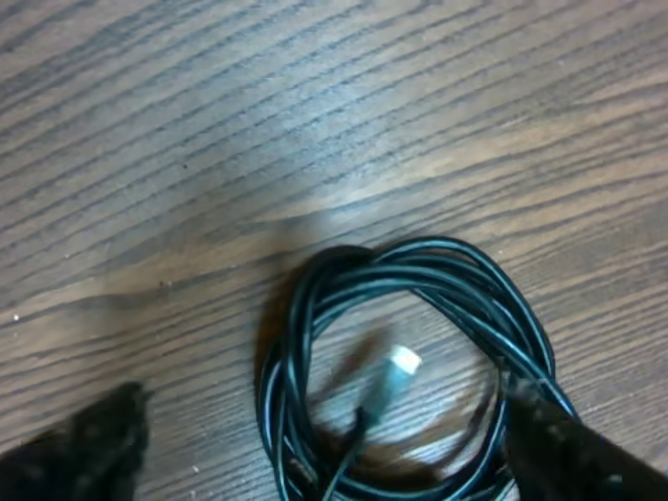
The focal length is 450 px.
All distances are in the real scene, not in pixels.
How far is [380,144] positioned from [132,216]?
0.096 m

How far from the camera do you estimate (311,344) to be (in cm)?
16.1

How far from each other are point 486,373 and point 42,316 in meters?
0.175

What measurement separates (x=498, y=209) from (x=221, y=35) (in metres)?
0.125

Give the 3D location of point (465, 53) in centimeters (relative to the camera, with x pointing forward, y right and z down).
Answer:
(17.4, 5.1, -7.6)

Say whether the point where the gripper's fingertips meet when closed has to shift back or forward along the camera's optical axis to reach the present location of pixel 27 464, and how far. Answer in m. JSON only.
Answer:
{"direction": "back", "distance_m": 0.036}

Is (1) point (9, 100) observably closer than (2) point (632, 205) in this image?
Yes

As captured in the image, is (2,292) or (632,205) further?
(632,205)

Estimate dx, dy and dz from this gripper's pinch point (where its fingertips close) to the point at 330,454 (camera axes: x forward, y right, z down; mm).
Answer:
(86, 0, 48)

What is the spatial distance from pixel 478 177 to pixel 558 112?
4.3cm

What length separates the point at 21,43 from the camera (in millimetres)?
152

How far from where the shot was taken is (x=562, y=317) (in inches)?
7.62

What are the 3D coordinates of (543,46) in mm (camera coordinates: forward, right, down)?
(178, 83, -81)

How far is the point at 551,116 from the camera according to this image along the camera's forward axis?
0.182 metres

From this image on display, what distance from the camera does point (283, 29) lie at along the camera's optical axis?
163 mm

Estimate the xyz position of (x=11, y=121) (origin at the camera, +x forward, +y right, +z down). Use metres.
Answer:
(0.154, -0.111, -0.044)

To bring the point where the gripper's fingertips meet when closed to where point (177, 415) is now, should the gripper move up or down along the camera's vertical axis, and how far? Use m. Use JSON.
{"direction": "down", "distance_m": 0.030}

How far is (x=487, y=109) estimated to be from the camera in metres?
0.178

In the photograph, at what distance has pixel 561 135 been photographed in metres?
0.183

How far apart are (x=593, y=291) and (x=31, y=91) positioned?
0.759ft

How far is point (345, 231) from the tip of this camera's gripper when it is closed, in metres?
0.090

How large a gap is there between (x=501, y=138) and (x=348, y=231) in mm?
72

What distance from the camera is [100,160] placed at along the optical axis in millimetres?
160

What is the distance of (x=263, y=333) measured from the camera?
17.6 centimetres
